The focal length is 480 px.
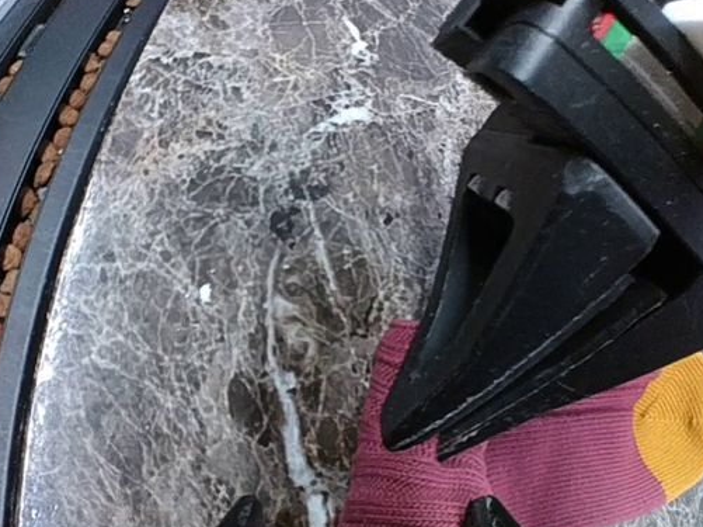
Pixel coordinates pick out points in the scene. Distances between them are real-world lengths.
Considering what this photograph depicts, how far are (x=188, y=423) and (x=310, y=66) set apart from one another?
0.138m

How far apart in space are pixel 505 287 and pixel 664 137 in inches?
1.46

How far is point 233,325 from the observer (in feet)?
0.417

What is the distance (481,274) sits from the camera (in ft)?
0.375

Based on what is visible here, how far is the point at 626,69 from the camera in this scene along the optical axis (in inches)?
2.35

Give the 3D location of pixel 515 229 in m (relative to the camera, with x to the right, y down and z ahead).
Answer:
(0.028, -0.006, 0.080)

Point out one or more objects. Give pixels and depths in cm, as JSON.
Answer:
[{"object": "black rail", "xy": [39, 294], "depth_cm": 10.8}]

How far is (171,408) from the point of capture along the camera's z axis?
0.366 feet

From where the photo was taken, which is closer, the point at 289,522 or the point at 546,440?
the point at 289,522

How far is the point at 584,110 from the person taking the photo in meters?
0.062

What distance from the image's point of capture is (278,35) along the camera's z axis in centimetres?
18.1

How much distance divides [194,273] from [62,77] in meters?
0.084

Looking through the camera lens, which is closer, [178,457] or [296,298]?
[178,457]

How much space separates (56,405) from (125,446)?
2.0cm

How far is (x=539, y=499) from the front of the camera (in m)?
0.134

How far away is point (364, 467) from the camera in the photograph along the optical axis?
0.110m

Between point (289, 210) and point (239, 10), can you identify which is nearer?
point (289, 210)

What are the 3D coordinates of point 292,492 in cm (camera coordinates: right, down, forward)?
(-1.6, 5.9, 11.4)
